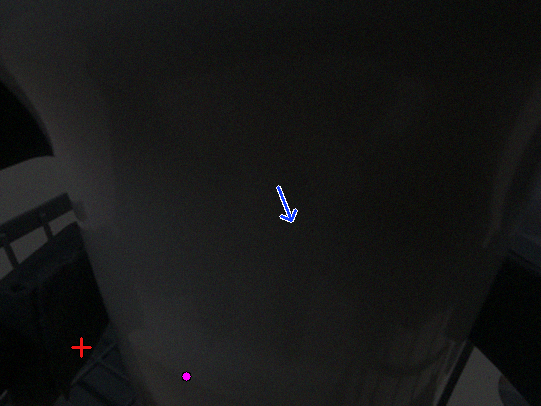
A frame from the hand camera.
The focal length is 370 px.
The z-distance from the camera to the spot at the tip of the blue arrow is 0.05 m.
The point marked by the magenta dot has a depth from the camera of 0.07 m.
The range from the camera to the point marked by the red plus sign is 0.07 m.
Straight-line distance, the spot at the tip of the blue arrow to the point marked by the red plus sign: 0.06 m.
